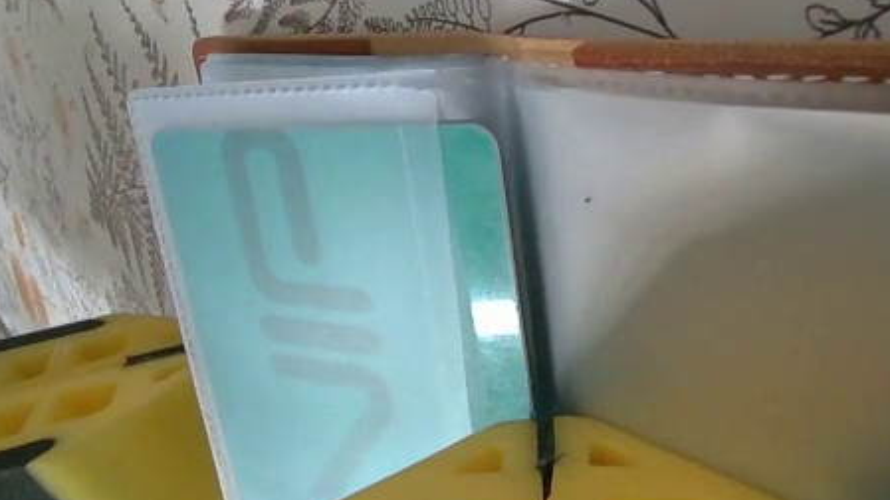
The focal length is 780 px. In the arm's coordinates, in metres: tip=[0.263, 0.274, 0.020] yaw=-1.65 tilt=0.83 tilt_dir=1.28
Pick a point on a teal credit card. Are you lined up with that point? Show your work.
Teal credit card: at (341, 252)
Spot straight below the gripper: (596, 427)
Error right in the image ≈ -0.024 m
Error up in the image ≈ 0.023 m
Image right, in the arm's axes = (cos(yaw), sin(yaw)) = (cos(-1.65), sin(-1.65)) = (-0.079, -0.997)
Image up, in the arm's axes = (-sin(yaw), cos(yaw)) = (0.997, -0.079)
Move = error right * image right + error up * image up = -0.024 * (-0.079, -0.997) + 0.023 * (0.997, -0.079) = (0.025, 0.022) m
Goal = tip + move = (0.263, 0.274) + (0.025, 0.022) = (0.288, 0.296) m
Distance to move = sqrt(0.025^2 + 0.022^2) = 0.033 m
Lined up (within 0.02 m)? 0.033 >= 0.02, so no
